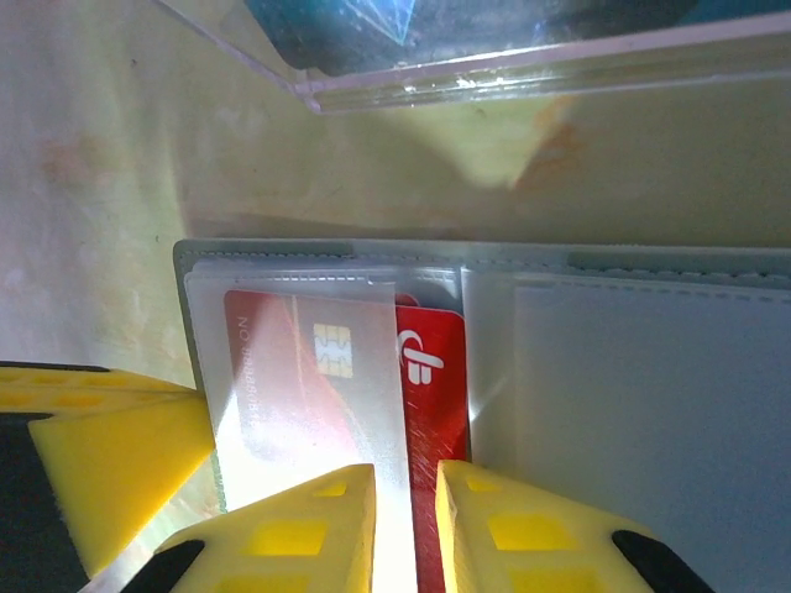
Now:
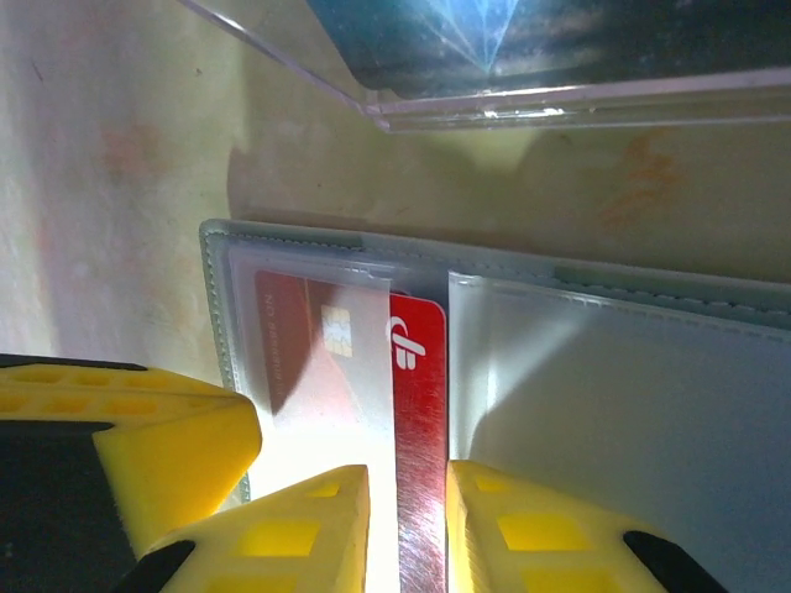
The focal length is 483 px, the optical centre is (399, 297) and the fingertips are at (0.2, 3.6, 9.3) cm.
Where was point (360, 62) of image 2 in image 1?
[284, 40]
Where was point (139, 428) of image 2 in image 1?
[78, 418]
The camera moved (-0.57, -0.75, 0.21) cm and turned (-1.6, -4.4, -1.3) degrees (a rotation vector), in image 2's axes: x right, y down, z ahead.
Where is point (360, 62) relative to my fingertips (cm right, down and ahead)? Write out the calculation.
In image 1: (284, 40)
Lens distortion: small
Without the rotation = (284, 40) rotated by (1.6, 4.4, 1.3) degrees = (327, 24)
Shift in y = 24 - 62 = -38 px
Pixels from centre = 24 - 297 = -273 px
Depth = (focal length × move down - pixels from centre × move ahead) / shift = (483 × (-0.75) - (-273) × 0.21) / (-38) = (-362.25 - (-57.33)) / (-38) = -304.92 / (-38) = 8.0 cm
Right of the camera = (x - centre x) × depth / focal length = (360 - 399) × 8.0 / 483 = -0.6 cm
Down from the camera = (y - centre y) × depth / focal length = (62 - 297) × 8.0 / 483 = -3.9 cm
Offset = (right, down, depth) - fingertips = (-0.6, -3.9, 8.0) - (0.2, 3.6, 9.3) = (-0.8, -7.5, -1.3) cm
Between the fingers? no
